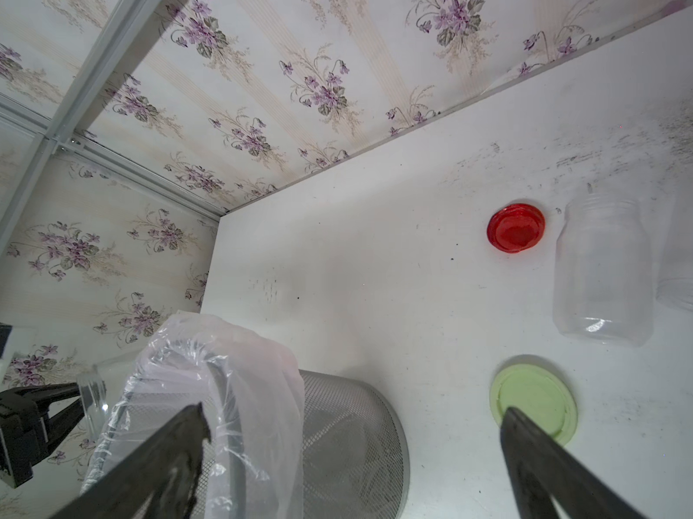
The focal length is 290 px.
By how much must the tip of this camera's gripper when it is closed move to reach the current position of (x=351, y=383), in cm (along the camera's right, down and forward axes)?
(0.6, 10.5, 29.6)

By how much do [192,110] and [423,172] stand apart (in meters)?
0.471

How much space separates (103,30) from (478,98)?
0.581 m

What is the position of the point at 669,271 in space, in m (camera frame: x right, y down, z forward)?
(0.319, 0.011, 0.282)

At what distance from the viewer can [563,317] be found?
0.294 m

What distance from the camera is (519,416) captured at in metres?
0.086

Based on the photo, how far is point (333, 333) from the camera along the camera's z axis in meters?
0.501

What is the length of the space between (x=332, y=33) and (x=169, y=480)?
20.57 inches

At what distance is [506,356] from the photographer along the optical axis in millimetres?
343

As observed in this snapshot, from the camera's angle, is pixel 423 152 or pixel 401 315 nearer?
pixel 401 315

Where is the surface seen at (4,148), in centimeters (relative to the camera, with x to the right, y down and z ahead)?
(-66.9, -20.3, 57.6)

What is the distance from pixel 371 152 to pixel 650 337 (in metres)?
0.476

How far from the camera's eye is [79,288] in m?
0.640

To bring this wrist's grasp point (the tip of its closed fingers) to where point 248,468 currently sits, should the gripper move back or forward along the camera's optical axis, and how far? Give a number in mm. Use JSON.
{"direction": "forward", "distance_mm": 82}

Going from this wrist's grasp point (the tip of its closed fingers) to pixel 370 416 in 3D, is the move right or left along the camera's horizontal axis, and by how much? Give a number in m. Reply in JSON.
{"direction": "right", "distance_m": 0.027}

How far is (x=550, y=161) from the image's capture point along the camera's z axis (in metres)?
0.379

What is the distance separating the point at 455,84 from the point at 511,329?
38.6 cm

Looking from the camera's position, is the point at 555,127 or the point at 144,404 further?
the point at 555,127

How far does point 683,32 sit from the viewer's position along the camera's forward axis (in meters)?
0.336

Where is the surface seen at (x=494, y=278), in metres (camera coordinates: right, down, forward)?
(0.193, 0.023, 0.376)

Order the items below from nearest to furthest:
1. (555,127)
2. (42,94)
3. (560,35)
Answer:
(555,127)
(560,35)
(42,94)

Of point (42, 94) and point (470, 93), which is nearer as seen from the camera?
point (470, 93)

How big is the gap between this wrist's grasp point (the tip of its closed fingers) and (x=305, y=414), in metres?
0.185

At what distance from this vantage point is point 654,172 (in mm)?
312

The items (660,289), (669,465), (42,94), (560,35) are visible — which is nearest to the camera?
(669,465)

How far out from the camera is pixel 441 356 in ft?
1.263

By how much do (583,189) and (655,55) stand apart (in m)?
0.177
